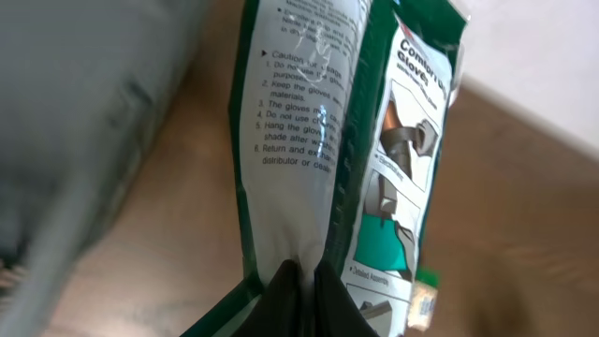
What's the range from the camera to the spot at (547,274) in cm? Approx. 63.1 centimetres
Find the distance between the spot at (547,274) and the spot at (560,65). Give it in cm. Approx. 42.2 centimetres
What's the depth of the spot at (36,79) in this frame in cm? Approx. 35.7 centimetres
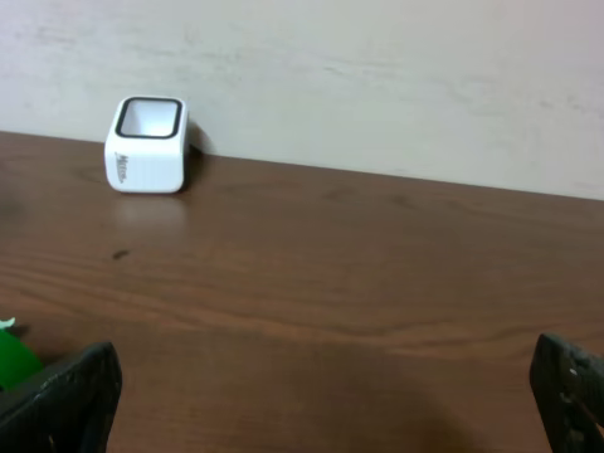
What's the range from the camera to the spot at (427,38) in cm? Approx. 50.9 centimetres
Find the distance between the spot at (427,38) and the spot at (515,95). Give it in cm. Approx. 14.3 centimetres
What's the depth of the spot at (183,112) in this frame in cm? Approx. 51.7 centimetres
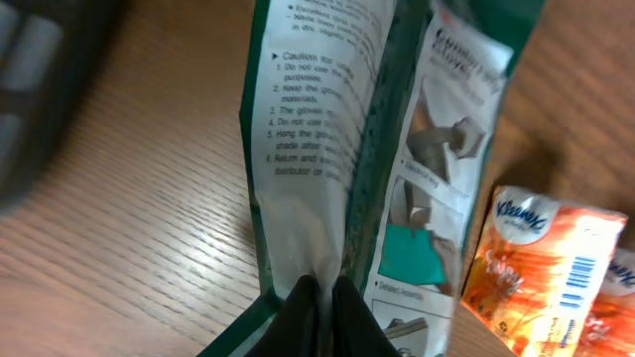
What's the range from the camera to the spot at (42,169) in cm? Approx. 16.4 centimetres
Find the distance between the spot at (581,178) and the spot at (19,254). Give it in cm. Approx. 31.9 centimetres
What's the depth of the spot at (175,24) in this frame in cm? Approx. 15.9 centimetres
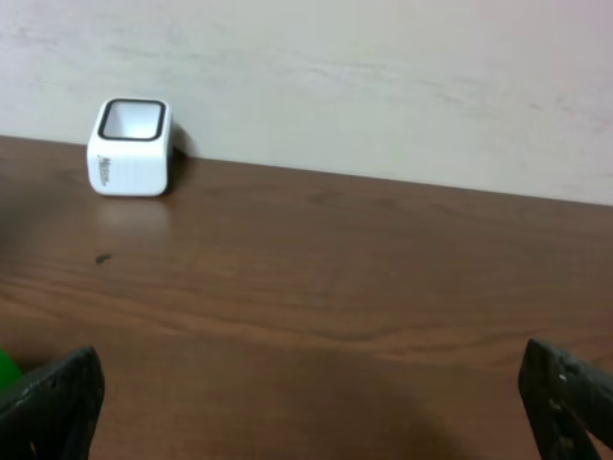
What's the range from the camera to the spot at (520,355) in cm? Approx. 33.5 centimetres
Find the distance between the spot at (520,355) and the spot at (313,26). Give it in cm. Approx. 41.9 centimetres
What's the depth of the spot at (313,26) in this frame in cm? Approx. 49.9 centimetres
